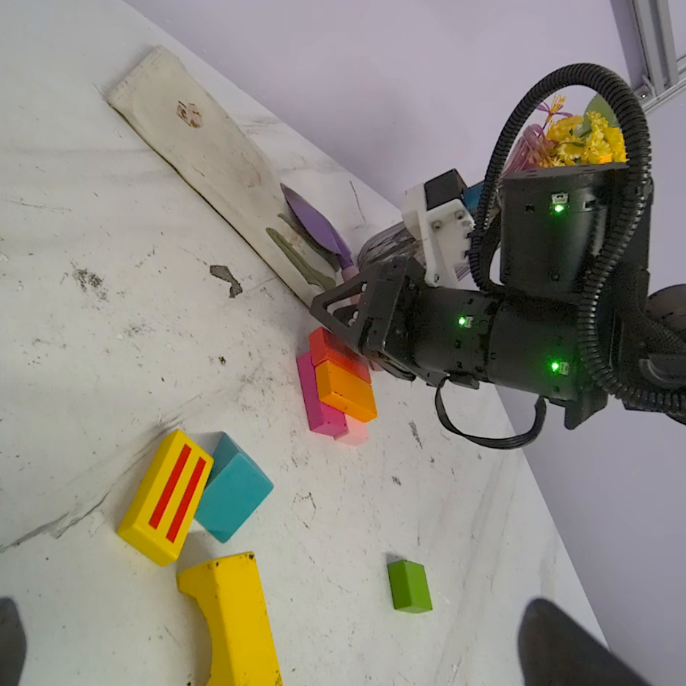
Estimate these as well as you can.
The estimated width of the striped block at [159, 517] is 3 centimetres.
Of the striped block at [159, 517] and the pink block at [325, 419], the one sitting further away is the pink block.
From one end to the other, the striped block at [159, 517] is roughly 6 centimetres.
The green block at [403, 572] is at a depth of 37 centimetres.
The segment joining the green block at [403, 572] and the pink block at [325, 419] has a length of 12 centimetres.
